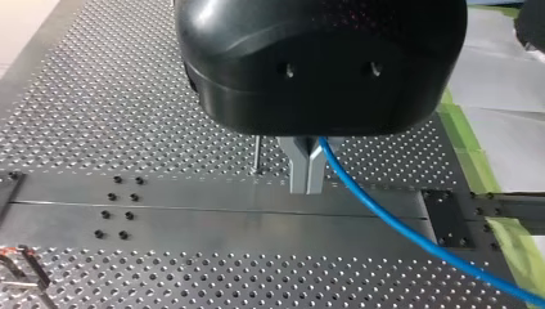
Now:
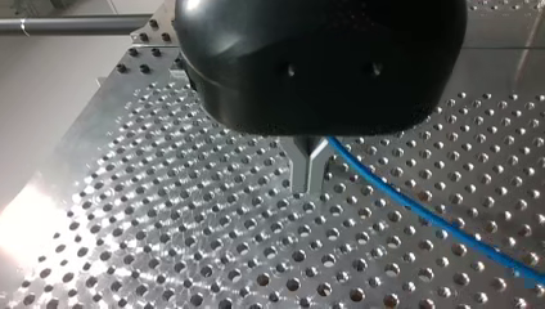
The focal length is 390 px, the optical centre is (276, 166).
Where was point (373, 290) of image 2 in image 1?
out of view
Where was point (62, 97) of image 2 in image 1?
out of view
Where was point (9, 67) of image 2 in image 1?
out of view
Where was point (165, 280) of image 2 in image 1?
out of view
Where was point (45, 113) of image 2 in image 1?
out of view
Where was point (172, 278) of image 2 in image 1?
out of view
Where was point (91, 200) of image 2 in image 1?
out of view
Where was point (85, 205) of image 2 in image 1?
out of view
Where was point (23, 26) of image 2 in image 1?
out of view
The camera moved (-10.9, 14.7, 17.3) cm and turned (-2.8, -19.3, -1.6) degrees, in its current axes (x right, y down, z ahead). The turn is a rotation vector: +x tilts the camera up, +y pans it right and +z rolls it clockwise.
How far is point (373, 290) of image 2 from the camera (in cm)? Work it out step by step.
Match in image 1: out of view, so can't triangulate
Estimated depth ~ 24.3 cm
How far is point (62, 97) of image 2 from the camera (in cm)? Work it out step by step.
Match in image 1: out of view, so can't triangulate
Estimated depth ~ 168.8 cm
